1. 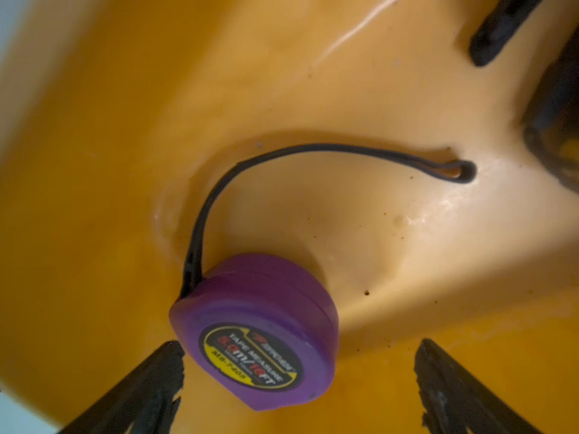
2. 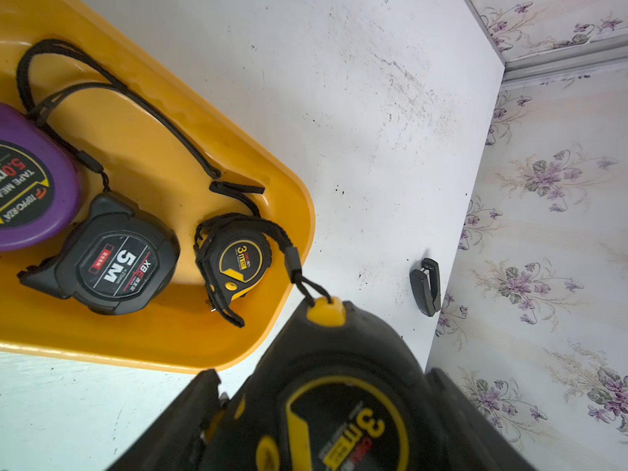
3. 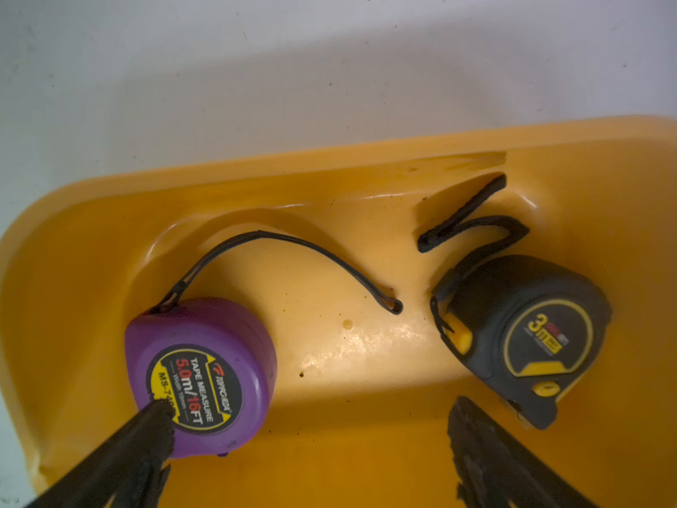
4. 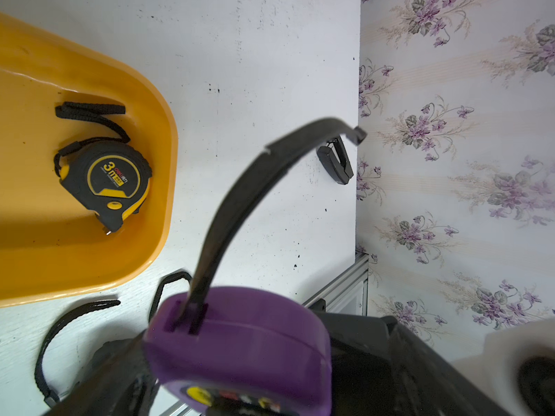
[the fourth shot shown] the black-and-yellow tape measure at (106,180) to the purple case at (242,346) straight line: 19 centimeters.
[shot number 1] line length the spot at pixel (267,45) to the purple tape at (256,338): 10 centimeters.
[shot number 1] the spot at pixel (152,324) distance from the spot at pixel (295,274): 7 centimeters.
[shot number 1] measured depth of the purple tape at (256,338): 9 centimeters.
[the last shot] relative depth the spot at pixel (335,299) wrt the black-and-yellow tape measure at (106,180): 37 centimeters.
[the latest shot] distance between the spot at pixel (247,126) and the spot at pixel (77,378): 33 centimeters.
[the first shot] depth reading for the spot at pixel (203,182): 11 centimeters.
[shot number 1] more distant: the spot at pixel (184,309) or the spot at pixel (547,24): The spot at pixel (184,309).
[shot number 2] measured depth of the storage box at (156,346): 20 centimeters.
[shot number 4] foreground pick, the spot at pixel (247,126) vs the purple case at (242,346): The purple case at (242,346).
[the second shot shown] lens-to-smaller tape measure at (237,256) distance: 24 centimeters.
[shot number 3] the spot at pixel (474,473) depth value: 9 centimeters.
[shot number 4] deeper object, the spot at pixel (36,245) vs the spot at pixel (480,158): The spot at pixel (480,158).
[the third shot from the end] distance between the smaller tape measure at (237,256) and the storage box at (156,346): 8 centimeters.
